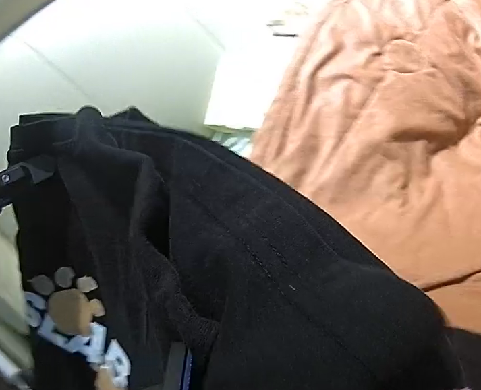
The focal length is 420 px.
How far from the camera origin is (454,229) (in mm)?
330

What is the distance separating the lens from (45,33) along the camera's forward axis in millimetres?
785

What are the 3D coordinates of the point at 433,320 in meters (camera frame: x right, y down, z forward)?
(0.046, 0.028, 0.091)

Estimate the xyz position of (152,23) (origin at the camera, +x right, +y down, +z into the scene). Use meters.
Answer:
(-0.189, -0.389, 0.888)

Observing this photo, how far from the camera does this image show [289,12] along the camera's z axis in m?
0.720

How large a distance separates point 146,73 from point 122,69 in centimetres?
5.2

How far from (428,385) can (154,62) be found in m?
0.900

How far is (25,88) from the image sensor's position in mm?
769

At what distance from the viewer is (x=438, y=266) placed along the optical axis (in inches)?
12.11

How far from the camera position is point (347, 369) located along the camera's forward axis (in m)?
0.086

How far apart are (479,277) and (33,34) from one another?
34.50 inches

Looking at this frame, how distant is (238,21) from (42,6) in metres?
0.426

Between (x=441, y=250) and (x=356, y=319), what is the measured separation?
0.264 m

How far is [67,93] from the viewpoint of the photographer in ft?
2.654

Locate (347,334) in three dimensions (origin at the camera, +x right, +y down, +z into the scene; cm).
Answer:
(2.5, 3.1, 9.2)

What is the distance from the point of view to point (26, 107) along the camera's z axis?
77.1cm

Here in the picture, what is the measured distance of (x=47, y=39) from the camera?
2.582ft
